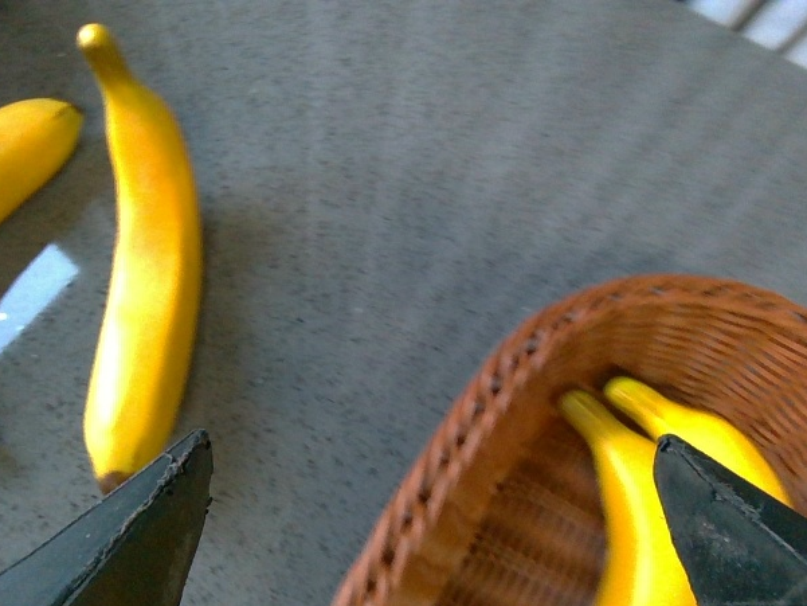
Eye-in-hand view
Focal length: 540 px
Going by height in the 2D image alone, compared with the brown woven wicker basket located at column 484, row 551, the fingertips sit higher.
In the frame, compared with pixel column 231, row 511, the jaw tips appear higher.
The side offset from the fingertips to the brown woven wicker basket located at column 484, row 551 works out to 0.034 m to the right.
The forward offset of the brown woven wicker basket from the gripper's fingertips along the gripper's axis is 0.081 m.
